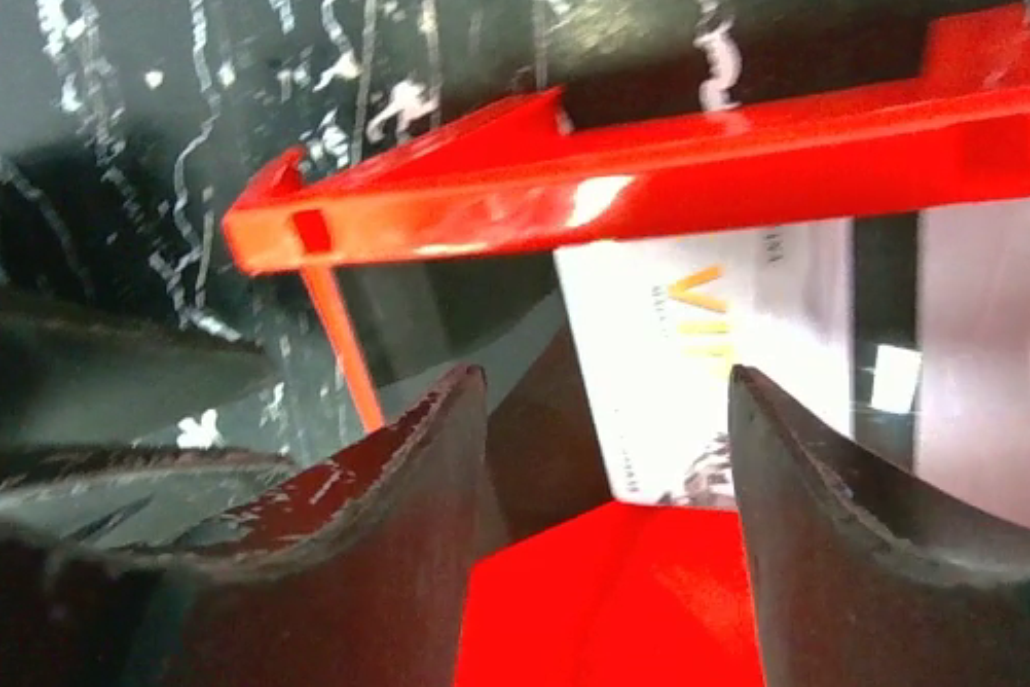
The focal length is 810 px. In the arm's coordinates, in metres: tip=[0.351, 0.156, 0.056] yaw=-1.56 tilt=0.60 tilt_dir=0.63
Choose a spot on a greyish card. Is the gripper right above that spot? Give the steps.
Greyish card: at (1022, 328)
Spot straight below the gripper: (668, 315)
Error right in the image: about 0.071 m
Error up in the image: about 0.006 m
Image right, in the arm's axes = (cos(yaw), sin(yaw)) = (cos(-1.56), sin(-1.56)) = (0.011, -1.000)
Image up, in the arm's axes = (-sin(yaw), cos(yaw)) = (1.000, 0.011)
Move = error right * image right + error up * image up = 0.071 * (0.011, -1.000) + 0.006 * (1.000, 0.011) = (0.007, -0.071) m
Goal = tip + move = (0.351, 0.156) + (0.007, -0.071) = (0.358, 0.085) m
Distance to move = sqrt(0.007^2 + (-0.071)^2) = 0.071 m
Lined up (within 0.02 m)? 0.071 >= 0.02, so no
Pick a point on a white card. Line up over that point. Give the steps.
White card: at (706, 358)
Spot straight below the gripper: (668, 315)
Error right in the image: about 0.009 m
Error up in the image: about -0.009 m
Image right, in the arm's axes = (cos(yaw), sin(yaw)) = (cos(-1.56), sin(-1.56)) = (0.011, -1.000)
Image up, in the arm's axes = (-sin(yaw), cos(yaw)) = (1.000, 0.011)
Move = error right * image right + error up * image up = 0.009 * (0.011, -1.000) + (-0.009) * (1.000, 0.011) = (-0.009, -0.009) m
Goal = tip + move = (0.351, 0.156) + (-0.009, -0.009) = (0.342, 0.147) m
Distance to move = sqrt((-0.009)^2 + (-0.009)^2) = 0.013 m
Already lined up (within 0.02 m)? 0.013 < 0.02, so yes
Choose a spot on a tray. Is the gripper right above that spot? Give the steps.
Tray: at (817, 153)
Spot straight below the gripper: (668, 315)
Error right in the image: about 0.040 m
Error up in the image: about 0.055 m
Image right, in the arm's axes = (cos(yaw), sin(yaw)) = (cos(-1.56), sin(-1.56)) = (0.011, -1.000)
Image up, in the arm's axes = (-sin(yaw), cos(yaw)) = (1.000, 0.011)
Move = error right * image right + error up * image up = 0.040 * (0.011, -1.000) + 0.055 * (1.000, 0.011) = (0.055, -0.039) m
Goal = tip + move = (0.351, 0.156) + (0.055, -0.039) = (0.406, 0.117) m
Distance to move = sqrt(0.055^2 + (-0.039)^2) = 0.067 m
Lined up (within 0.02 m)? 0.067 >= 0.02, so no
